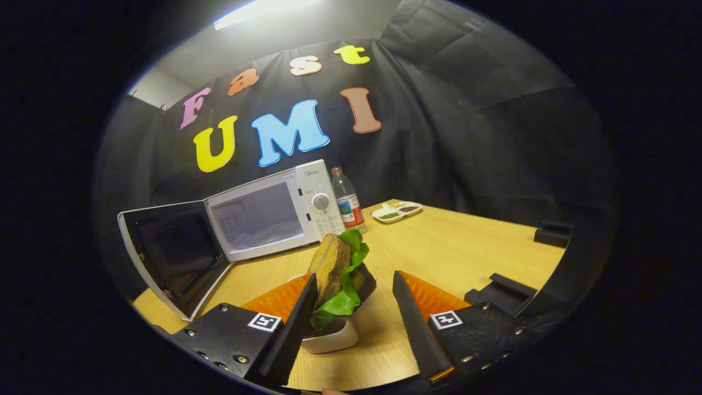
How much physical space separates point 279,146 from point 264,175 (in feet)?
0.550

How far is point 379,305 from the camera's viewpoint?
8.10 inches

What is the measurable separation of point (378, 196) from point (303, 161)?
388 millimetres

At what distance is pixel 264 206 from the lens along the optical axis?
484mm

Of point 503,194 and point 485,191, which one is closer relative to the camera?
point 503,194

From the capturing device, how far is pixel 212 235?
414mm

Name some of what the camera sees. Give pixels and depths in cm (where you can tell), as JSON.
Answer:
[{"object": "small white bowl", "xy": [332, 336]}, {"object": "white divided dish", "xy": [396, 211], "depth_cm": 56.6}, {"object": "wooden table", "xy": [466, 247], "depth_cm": 27.4}, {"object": "white microwave", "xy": [275, 214], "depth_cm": 49.7}, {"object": "plastic water bottle", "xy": [348, 203]}]

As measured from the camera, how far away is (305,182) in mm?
426

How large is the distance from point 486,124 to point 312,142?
2.389 ft

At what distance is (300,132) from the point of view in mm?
729

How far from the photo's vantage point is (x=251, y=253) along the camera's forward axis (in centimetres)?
46.1

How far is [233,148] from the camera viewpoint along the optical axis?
691mm

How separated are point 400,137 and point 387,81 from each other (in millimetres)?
406

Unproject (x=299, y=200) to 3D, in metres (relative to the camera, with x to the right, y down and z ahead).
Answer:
(-0.148, -0.013, 0.456)

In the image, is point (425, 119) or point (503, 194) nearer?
point (503, 194)

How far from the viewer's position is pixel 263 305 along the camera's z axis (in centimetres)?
8.2

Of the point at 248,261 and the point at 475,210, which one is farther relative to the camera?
the point at 475,210

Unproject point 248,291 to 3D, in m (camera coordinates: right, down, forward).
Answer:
(-0.231, 0.215, 0.293)
